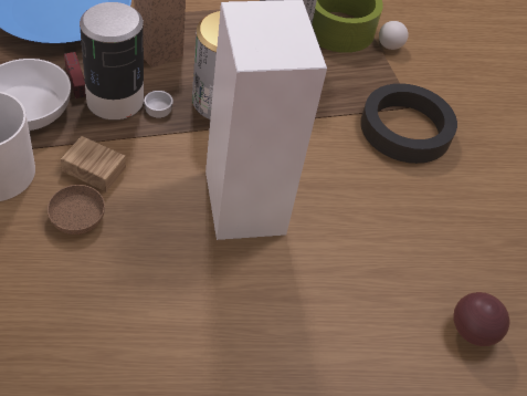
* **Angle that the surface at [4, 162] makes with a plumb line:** 0°
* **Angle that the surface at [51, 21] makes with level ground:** 0°
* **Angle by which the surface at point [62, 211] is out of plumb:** 90°
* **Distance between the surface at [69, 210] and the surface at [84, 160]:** 5.5 centimeters
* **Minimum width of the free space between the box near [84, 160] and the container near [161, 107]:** 7.9 centimeters
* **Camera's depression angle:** 52°
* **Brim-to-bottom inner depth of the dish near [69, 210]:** 1.2 centimeters
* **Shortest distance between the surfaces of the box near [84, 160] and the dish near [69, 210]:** 1.2 centimeters
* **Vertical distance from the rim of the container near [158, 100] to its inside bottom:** 1.0 centimeters
